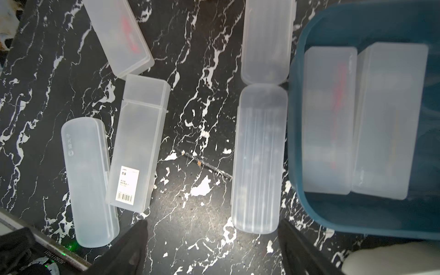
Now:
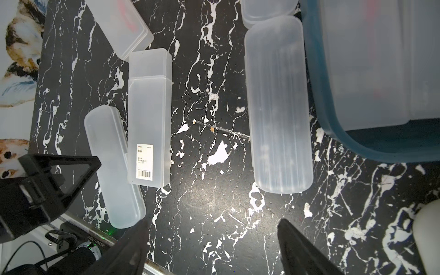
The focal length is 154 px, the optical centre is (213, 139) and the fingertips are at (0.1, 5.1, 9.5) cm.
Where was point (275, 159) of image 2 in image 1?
[250, 200]
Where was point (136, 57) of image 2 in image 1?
[135, 80]
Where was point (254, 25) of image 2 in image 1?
[250, 84]
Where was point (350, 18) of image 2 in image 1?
[322, 102]
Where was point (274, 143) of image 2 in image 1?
[252, 187]
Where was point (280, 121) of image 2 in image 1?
[259, 169]
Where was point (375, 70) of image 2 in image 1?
[333, 148]
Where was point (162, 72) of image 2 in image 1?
[159, 102]
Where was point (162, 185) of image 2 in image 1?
[142, 210]
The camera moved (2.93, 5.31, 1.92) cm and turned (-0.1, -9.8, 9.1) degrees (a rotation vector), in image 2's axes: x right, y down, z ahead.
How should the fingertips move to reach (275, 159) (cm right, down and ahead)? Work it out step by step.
Match in image 1: (250, 200)
Lens distortion: small
With the camera's turn undone = (250, 200) rotated by (0.1, 9.8, -9.1) degrees = (289, 194)
Disparity in y = 194 - 159 = 35 px
Pixels from centre = 194 - 139 = 55 px
Depth = (focal length × move down - pixels from centre × move ahead) / disparity = (154 × 5.31 - 55 × 1.92) / 35 = (817.74 - 105.6) / 35 = 712.14 / 35 = 20.3 cm
Right of the camera = (x - centre x) × depth / focal length = (275 - 213) × 20.3 / 154 = 8.2 cm
Down from the camera = (y - centre y) × depth / focal length = (159 - 139) × 20.3 / 154 = 2.6 cm
From the fingertips = (right, down, depth) - fingertips = (8.2, 2.6, 20.3) - (0.1, 5.1, 9.5) = (8.1, -2.5, 10.8) cm
Would the fingertips close on that exact spot? no
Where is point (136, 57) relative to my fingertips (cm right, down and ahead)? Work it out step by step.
Match in image 1: (135, 80)
Lens distortion: small
With the camera's turn undone = (135, 80) rotated by (0.1, 9.8, -9.1) degrees = (158, 94)
Disparity in y = 94 - 57 = 37 px
Pixels from centre = 94 - 139 = -45 px
Depth = (focal length × move down - pixels from centre × move ahead) / disparity = (154 × 5.31 - (-45) × 1.92) / 37 = (817.74 - (-86.4)) / 37 = 904.14 / 37 = 24.4 cm
Right of the camera ≈ -12.1 cm
Down from the camera ≈ -12.0 cm
From the fingertips = (right, down, depth) - fingertips = (-12.1, -12.0, 24.4) - (0.1, 5.1, 9.5) = (-12.2, -17.1, 14.9) cm
Would the fingertips close on that exact spot? no
